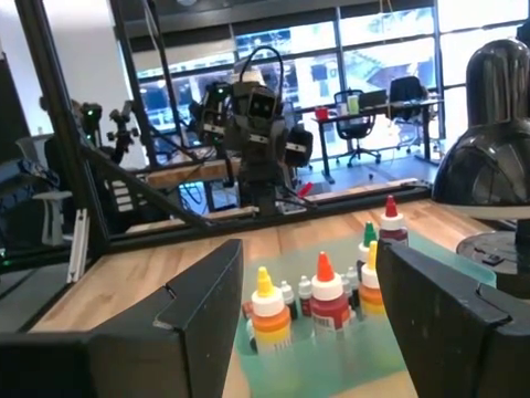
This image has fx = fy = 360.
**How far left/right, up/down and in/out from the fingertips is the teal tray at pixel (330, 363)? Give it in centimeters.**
Right 2.9 cm, down 18.0 cm and forward 13.8 cm.

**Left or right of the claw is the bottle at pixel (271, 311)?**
Left.

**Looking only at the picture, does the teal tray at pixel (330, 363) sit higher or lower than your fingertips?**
Lower.

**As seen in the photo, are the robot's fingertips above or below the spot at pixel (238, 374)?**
Above.

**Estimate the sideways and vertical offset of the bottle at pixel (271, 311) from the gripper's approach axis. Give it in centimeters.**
Left 2.1 cm and down 14.1 cm.

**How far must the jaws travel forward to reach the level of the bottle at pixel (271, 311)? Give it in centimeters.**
Around 15.6 cm.

